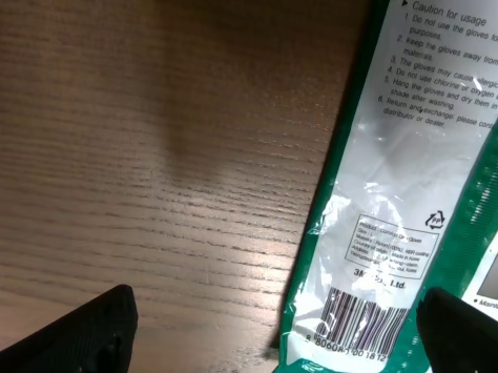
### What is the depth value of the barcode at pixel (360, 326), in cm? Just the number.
15.2

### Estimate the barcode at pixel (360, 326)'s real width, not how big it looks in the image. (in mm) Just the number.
35

